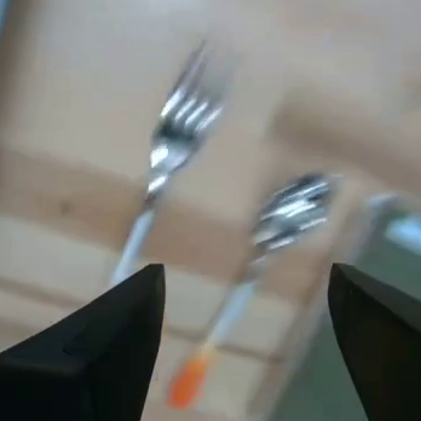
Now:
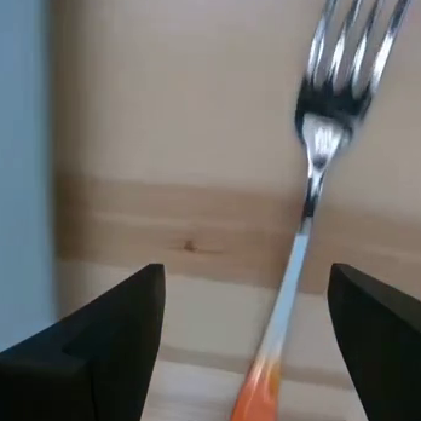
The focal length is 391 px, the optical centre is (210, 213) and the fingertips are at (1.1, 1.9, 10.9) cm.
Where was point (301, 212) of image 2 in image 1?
[144, 200]
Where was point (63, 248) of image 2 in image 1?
out of view
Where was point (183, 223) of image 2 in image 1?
[61, 193]
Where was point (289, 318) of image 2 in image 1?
[125, 275]
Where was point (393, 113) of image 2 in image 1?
[214, 149]
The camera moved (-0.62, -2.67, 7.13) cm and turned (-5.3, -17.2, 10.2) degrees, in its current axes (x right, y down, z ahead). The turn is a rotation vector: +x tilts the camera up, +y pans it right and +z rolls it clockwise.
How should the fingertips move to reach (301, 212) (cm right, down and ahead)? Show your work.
In image 1: (144, 200)
Lens distortion: small
With the camera's turn undone = (144, 200) rotated by (5.3, 17.2, -10.2) degrees = (257, 165)
Shift in y = 165 − 212 = -47 px
Pixels from centre = 165 − 213 = -48 px
Depth = (focal length × move down − pixels from centre × move ahead) ÷ shift = (391 × (-2.67) − (-48) × 7.13) ÷ (-47) = (-1043.97 − (-342.24)) ÷ (-47) = -701.73 ÷ (-47) = 14.9 cm
Right of the camera = (x − centre x) × depth ÷ focal length = (301 − 210) × 14.9 ÷ 391 = 3.5 cm
Down from the camera = (y − centre y) × depth ÷ focal length = (212 − 213) × 14.9 ÷ 391 = 0.0 cm
From the fingertips = (right, down, depth) − fingertips = (3.5, 0.0, 14.9) − (1.1, 1.9, 10.9) = (2.4, -1.9, 4.0) cm
Would closing now pinch that exact spot? no
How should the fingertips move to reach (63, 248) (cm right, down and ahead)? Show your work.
In image 1: out of view, so can't triangulate
Depth ≈ 15.7 cm
Right of the camera = (x − centre x) × depth ÷ focal length = (63 − 210) × 15.7 ÷ 391 = -5.9 cm
Down from the camera = (y − centre y) × depth ÷ focal length = (248 − 213) × 15.7 ÷ 391 = 1.4 cm
From the fingertips = (right, down, depth) − fingertips = (-5.9, 1.4, 15.7) − (1.1, 1.9, 10.9) = (-7.0, -0.5, 4.8) cm
Would closing now pinch that exact spot? no
